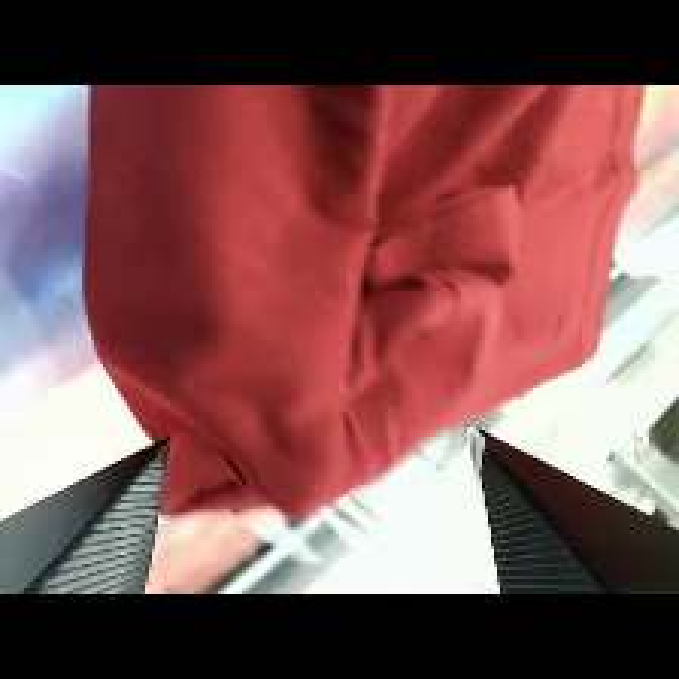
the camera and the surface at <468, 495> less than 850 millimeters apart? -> yes
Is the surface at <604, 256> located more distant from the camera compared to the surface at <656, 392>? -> no
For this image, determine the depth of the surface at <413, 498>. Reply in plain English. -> Approximately 421 millimeters.
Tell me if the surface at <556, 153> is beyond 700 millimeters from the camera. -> no
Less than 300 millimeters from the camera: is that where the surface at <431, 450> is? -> no
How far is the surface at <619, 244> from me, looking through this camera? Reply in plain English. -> 462 millimeters or so.
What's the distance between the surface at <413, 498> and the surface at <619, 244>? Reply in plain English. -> Looks like 209 millimeters.
